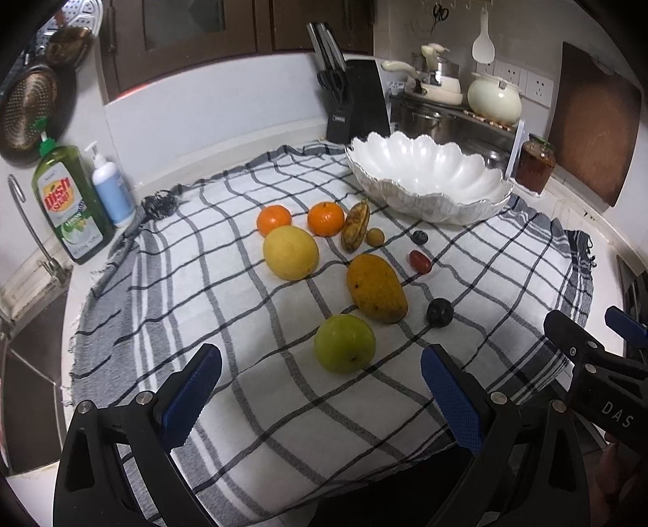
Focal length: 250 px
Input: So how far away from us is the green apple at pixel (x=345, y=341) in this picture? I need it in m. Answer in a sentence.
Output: The green apple at pixel (x=345, y=341) has a depth from the camera of 0.178 m.
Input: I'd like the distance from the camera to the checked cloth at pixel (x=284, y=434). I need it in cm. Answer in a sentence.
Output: The z-distance from the camera to the checked cloth at pixel (x=284, y=434) is 16.4 cm.
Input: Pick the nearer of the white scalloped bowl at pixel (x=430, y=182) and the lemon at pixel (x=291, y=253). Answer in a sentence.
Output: Between the white scalloped bowl at pixel (x=430, y=182) and the lemon at pixel (x=291, y=253), the one closer to the camera is the lemon.
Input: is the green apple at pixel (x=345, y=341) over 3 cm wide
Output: Yep
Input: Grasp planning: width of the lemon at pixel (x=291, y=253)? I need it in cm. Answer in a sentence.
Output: Measured across, the lemon at pixel (x=291, y=253) comes to 5.3 cm.
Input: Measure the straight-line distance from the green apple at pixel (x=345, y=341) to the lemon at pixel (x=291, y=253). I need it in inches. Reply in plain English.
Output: Straight-line distance, the green apple at pixel (x=345, y=341) to the lemon at pixel (x=291, y=253): 4.0 in.
